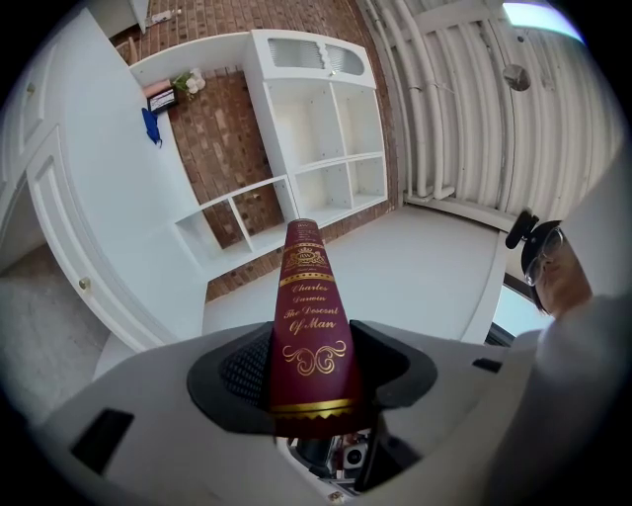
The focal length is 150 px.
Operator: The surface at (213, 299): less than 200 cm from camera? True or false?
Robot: True.
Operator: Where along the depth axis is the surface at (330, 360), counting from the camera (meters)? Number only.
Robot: 0.064
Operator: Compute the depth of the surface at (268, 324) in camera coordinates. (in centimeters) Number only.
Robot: 8.5
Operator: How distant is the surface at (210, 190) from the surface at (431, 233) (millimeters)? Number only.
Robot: 1602
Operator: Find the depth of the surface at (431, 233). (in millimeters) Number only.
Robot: 1063
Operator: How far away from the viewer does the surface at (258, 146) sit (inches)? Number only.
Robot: 28.5
